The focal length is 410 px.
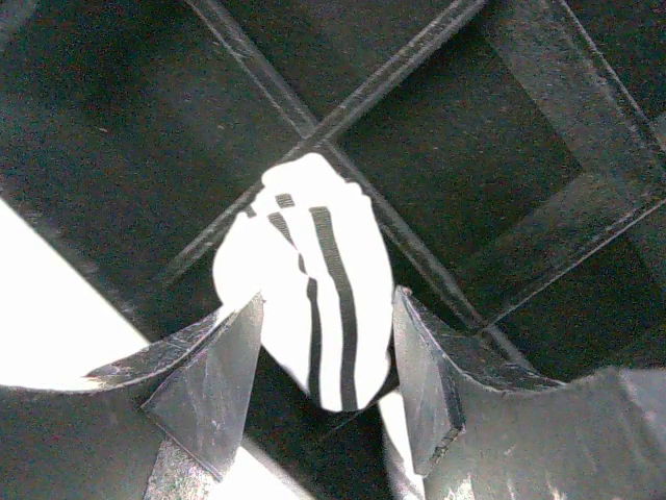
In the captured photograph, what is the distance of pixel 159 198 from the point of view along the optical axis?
0.593ft

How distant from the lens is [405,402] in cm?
11.9

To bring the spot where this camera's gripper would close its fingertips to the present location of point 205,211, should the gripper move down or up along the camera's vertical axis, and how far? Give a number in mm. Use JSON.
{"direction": "up", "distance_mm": 35}

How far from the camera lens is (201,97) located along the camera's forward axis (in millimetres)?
176

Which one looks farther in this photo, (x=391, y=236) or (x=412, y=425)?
(x=391, y=236)

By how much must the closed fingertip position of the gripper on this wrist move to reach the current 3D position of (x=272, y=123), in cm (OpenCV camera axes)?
(-2.5, -7.3, 2.9)

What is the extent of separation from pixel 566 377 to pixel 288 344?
142mm

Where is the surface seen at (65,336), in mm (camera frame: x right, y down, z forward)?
(-145, 47, 212)

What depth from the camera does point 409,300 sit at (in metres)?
0.130

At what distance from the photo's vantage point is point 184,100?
17.7cm

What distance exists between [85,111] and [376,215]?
13.3 cm

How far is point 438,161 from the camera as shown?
0.177 m

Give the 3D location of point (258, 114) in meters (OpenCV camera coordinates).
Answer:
(-0.036, -0.058, 0.177)

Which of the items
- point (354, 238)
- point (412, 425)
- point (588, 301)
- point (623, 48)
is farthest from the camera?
point (588, 301)

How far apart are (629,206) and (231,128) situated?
0.509ft

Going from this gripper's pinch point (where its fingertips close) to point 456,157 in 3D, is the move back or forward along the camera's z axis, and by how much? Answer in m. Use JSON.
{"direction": "forward", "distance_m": 0.027}

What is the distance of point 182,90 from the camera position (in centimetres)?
17.6

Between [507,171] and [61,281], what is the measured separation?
0.721ft

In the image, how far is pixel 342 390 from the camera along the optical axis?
0.487ft

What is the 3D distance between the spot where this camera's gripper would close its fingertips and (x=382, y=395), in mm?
42

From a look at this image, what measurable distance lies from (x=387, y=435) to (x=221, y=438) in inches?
3.15

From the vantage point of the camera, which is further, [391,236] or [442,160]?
[442,160]

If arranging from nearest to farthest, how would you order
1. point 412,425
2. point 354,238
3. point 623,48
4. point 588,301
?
point 412,425
point 354,238
point 623,48
point 588,301

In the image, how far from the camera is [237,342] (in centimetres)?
11.3

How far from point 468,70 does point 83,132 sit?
0.161 meters

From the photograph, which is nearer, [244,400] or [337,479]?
[244,400]

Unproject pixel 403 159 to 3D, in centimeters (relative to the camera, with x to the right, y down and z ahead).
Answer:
(2.7, -3.8, 17.7)
